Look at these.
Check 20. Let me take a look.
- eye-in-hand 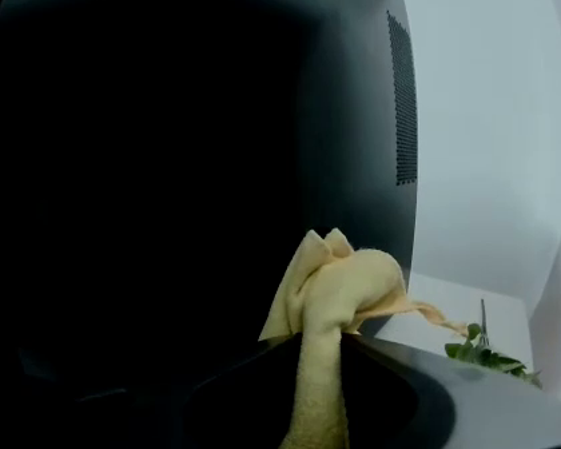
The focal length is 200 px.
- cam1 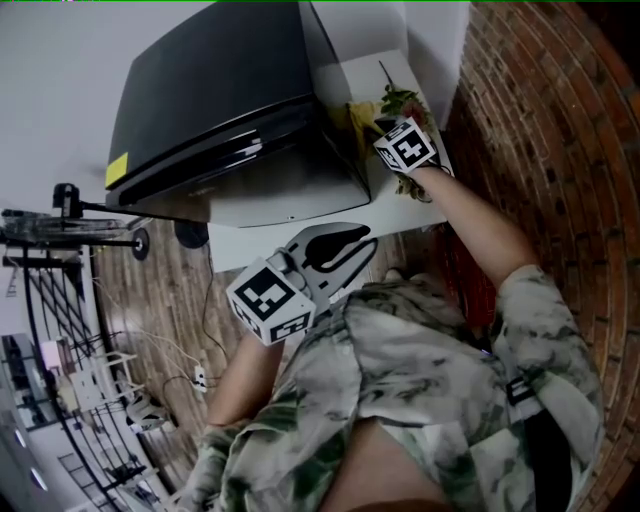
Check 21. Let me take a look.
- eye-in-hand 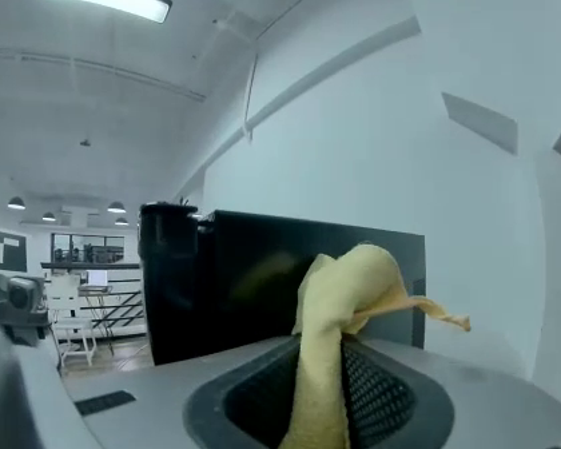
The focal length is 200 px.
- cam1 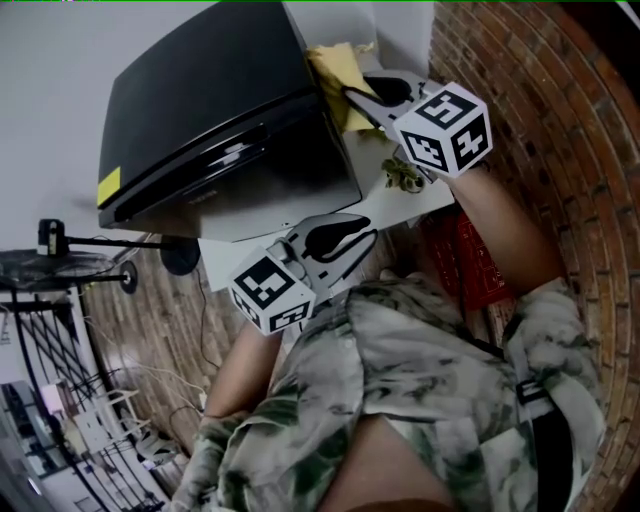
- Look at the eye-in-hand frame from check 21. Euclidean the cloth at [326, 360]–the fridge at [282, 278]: 5 cm.
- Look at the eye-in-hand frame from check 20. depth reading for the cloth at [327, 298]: 9 cm.
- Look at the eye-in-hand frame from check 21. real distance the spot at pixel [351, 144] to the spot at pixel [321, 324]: 80 cm.
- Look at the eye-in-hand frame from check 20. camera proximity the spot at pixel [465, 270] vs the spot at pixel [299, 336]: The spot at pixel [299, 336].
